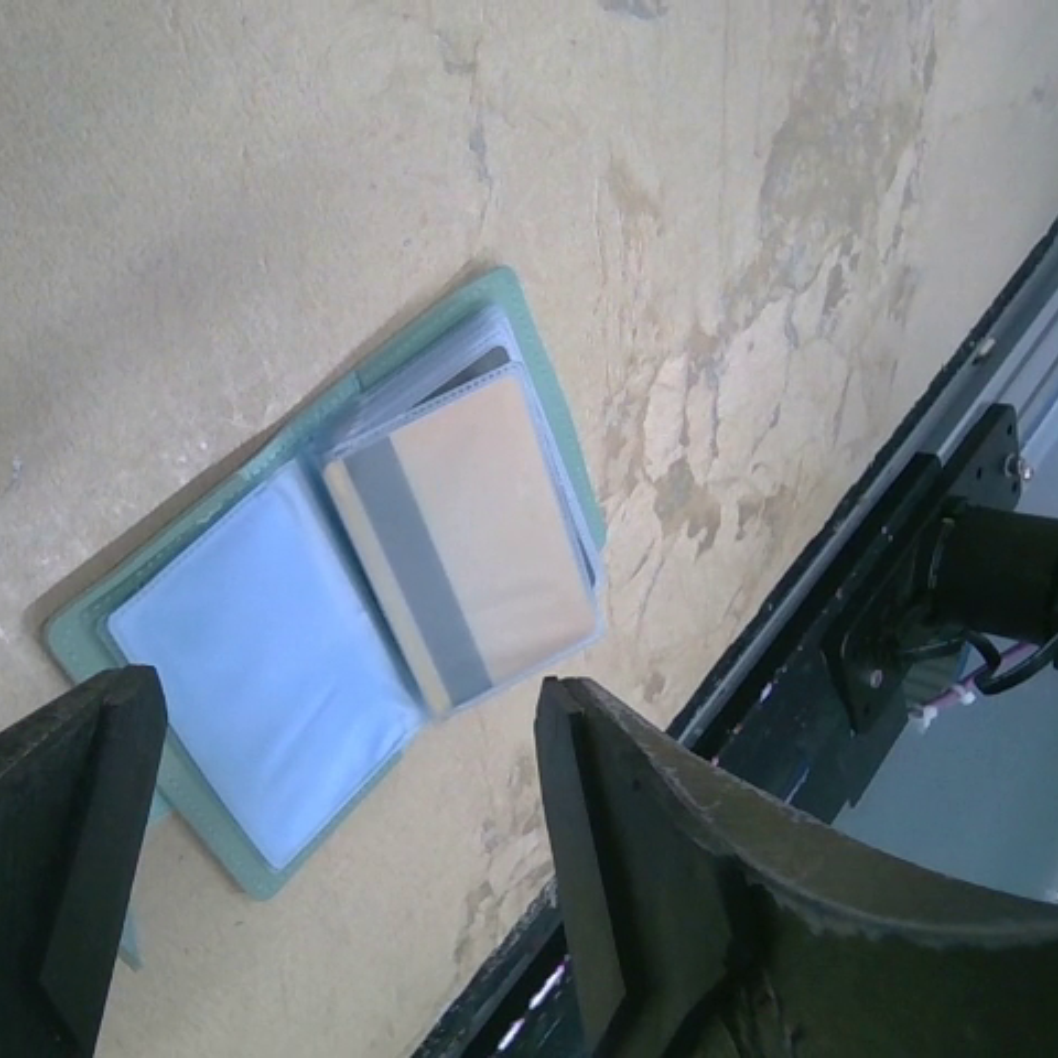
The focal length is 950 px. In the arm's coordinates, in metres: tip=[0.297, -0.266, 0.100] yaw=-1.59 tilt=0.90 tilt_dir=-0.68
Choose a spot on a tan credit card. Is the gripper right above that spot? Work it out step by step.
Tan credit card: pixel (486, 530)
Where the gripper would land: (133, 589)
Gap right in the picture ≈ 0.092 m
Gap up in the picture ≈ 0.007 m
Picture right, in the arm's axes = (cos(yaw), sin(yaw)) = (cos(-1.59), sin(-1.59)) = (-0.019, -1.000)
Picture up, in the arm's axes = (-sin(yaw), cos(yaw)) = (1.000, -0.019)
Move = gap right × picture right + gap up × picture up = 0.092 × (-0.019, -1.000) + 0.007 × (1.000, -0.019) = (0.005, -0.092) m
Goal = tip + move = (0.297, -0.266) + (0.005, -0.092) = (0.302, -0.358) m
Distance to move = √(0.005² + (-0.092)²) = 0.092 m
Lined up (within 0.02 m)? 0.092 ≥ 0.02, so no
